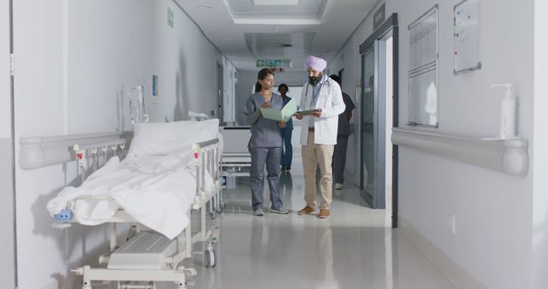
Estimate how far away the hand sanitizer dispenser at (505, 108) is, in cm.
267.8
